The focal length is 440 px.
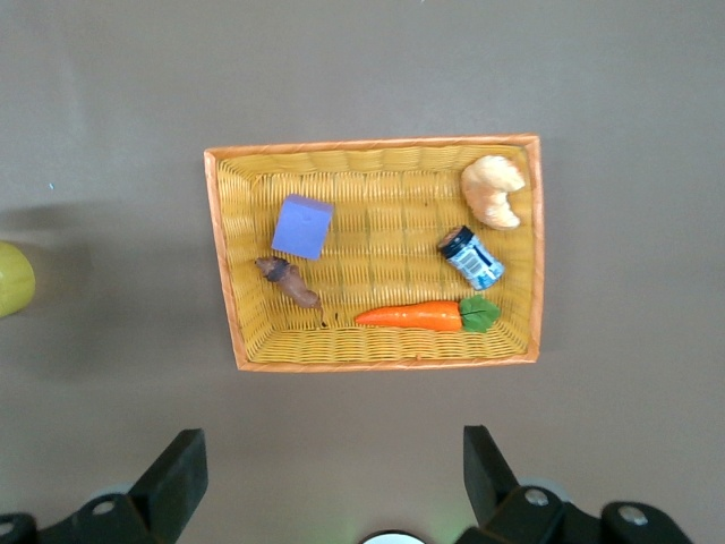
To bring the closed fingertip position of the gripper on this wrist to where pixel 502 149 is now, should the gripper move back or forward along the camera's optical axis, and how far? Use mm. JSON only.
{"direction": "forward", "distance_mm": 347}

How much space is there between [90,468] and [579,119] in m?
0.866

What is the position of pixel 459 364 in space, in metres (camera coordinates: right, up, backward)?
(0.120, -0.116, -0.559)

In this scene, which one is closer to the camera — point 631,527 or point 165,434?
point 631,527

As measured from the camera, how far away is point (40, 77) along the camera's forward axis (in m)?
0.554

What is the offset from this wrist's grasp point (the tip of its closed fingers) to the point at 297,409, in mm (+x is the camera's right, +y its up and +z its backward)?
(-90, -141, -483)

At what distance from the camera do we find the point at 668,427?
641 millimetres

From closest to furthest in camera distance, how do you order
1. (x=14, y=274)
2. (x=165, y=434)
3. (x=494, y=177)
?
(x=494, y=177), (x=14, y=274), (x=165, y=434)

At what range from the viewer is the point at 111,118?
563mm

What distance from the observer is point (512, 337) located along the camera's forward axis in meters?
0.578

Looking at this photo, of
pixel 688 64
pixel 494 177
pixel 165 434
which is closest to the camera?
pixel 494 177

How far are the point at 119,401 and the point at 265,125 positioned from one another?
459mm

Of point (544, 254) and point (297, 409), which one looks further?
point (297, 409)

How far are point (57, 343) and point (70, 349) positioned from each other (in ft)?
0.068

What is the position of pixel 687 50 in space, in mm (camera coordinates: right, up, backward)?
(391, 271, -528)

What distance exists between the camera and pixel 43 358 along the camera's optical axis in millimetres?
636

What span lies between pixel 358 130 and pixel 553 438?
1.717 ft

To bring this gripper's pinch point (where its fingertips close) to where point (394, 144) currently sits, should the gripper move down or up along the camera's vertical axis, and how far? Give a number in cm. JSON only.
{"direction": "up", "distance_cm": 20.7}

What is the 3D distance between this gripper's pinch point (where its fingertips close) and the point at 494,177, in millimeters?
403

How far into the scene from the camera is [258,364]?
0.567m

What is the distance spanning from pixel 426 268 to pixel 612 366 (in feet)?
1.004

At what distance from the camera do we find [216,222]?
52.4cm

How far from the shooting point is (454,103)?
54.9 cm

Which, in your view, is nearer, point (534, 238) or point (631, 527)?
point (631, 527)

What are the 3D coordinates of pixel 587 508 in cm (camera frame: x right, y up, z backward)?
(34.5, -36.4, -67.4)

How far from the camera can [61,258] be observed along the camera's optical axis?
23.82 inches

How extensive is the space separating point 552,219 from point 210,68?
18.93 inches
